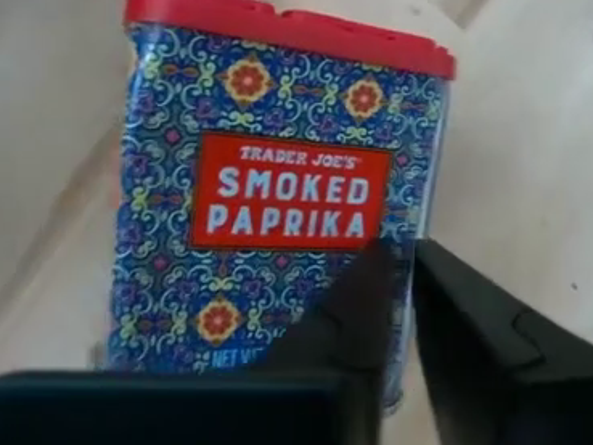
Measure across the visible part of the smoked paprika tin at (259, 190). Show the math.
Physical size ≈ 5.8 cm
Edges: (123, 173), (425, 212)
Size in pixels = √((425 - 123)² + (212 - 173)²) = 305 px
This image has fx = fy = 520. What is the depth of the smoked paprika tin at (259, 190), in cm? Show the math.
Depth = focal length × physical size / size in pixels = 520 × 5.8 / 305 = 9.9 cm
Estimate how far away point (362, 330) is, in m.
0.067
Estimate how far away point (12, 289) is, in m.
0.133
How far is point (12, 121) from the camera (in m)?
0.127
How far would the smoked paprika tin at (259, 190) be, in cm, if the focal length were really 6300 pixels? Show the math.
Depth = focal length × physical size / size in pixels = 6300 × 5.8 / 305 = 119.8 cm
